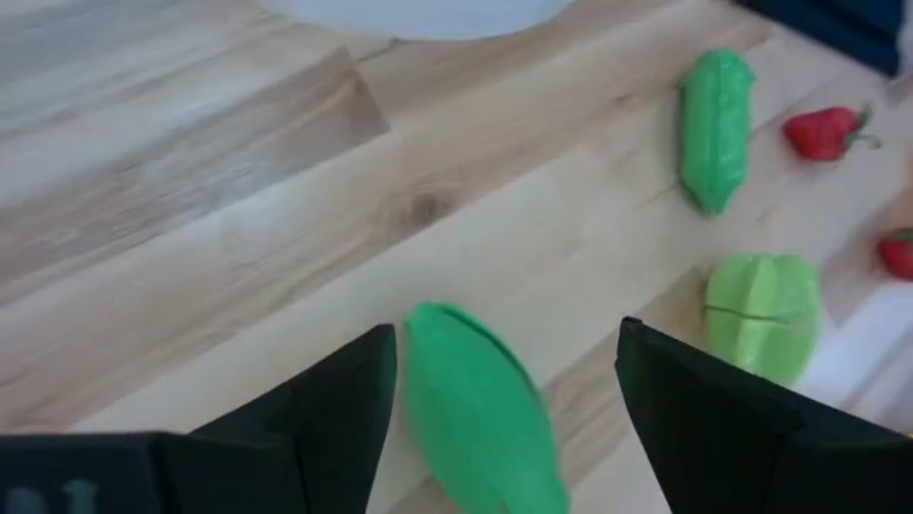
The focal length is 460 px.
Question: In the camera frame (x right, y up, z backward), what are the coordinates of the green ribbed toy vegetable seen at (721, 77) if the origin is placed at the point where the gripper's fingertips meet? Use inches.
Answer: (4.9, 4.5, -5.1)

